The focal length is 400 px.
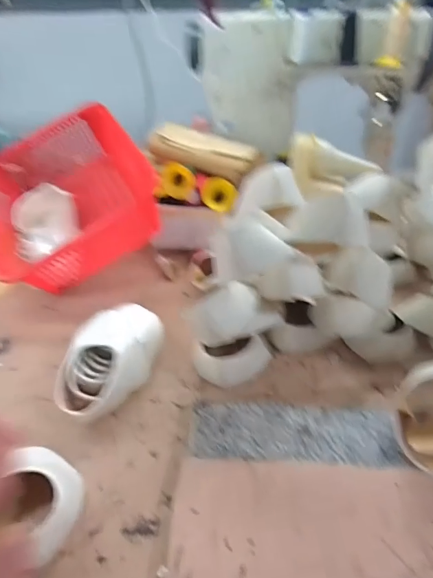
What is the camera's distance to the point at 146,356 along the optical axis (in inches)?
22.68

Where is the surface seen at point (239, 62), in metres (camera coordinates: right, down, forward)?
(0.053, -0.525, 0.921)

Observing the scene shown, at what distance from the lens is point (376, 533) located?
38.7 centimetres

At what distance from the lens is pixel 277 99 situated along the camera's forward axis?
948 mm

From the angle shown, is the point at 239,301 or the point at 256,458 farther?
the point at 239,301

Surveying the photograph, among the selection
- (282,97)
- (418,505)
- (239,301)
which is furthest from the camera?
(282,97)

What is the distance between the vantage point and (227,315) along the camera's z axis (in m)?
0.520

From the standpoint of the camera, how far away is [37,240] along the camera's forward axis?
0.751 m

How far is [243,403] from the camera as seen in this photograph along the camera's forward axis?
52.9cm

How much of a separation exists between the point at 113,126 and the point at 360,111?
2.031 feet

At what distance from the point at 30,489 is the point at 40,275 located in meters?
0.378

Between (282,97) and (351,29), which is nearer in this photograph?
(351,29)

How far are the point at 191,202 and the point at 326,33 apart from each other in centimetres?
46.9

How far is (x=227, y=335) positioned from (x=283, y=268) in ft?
0.377

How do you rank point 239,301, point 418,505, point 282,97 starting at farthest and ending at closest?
point 282,97 → point 239,301 → point 418,505

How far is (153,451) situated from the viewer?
49.1 centimetres

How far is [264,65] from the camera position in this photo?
2.977 feet

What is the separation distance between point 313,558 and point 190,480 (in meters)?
0.143

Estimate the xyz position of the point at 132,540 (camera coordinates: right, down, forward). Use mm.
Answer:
(-85, 257, 405)

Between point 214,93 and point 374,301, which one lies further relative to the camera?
point 214,93

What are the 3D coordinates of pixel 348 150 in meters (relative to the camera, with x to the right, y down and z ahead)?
(0.362, -0.379, 1.084)

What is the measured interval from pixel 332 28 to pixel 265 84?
6.91 inches

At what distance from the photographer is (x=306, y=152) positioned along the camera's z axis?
2.675 ft
